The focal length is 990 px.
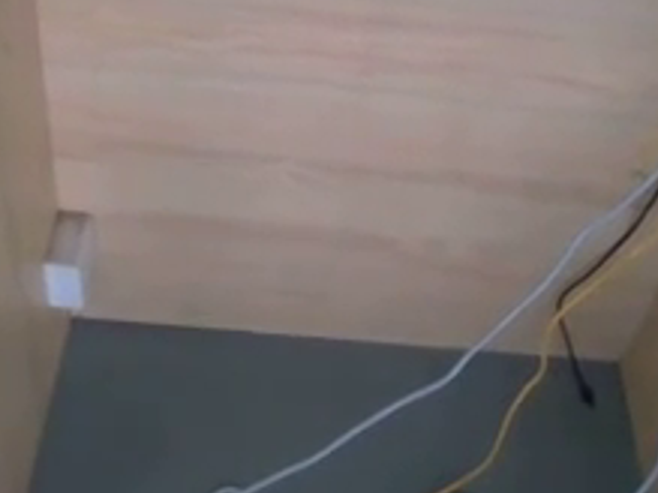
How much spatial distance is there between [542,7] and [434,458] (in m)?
0.599

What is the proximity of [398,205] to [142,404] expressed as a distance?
1.396 feet

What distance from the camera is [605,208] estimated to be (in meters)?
1.196

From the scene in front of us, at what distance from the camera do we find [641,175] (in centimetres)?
115.6

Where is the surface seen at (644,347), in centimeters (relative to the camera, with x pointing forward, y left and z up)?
(132.3, -41.0, -13.0)

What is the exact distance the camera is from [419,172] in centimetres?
115.4

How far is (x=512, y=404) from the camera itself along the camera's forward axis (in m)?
1.354

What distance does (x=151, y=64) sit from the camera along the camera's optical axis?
103.4 centimetres

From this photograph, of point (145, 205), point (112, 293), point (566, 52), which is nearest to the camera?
point (566, 52)

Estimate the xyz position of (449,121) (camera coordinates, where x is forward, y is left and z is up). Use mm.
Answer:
(1093, -132, 137)

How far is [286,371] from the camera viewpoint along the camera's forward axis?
134.8cm

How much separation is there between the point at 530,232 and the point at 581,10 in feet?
1.078

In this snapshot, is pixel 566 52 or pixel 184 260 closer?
pixel 566 52

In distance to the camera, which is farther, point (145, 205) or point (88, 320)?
point (88, 320)

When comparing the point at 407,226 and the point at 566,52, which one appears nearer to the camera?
the point at 566,52

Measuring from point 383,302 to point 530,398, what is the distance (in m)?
0.238

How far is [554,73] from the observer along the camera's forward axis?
104.1 cm

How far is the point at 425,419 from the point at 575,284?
0.262 metres

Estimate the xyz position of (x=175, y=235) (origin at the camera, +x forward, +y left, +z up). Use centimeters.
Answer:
(124.0, 19.1, 1.3)

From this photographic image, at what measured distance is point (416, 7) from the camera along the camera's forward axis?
3.220ft

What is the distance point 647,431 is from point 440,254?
13.84 inches

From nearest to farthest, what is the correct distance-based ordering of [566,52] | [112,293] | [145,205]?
[566,52] → [145,205] → [112,293]

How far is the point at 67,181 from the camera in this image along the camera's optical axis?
1.165 m
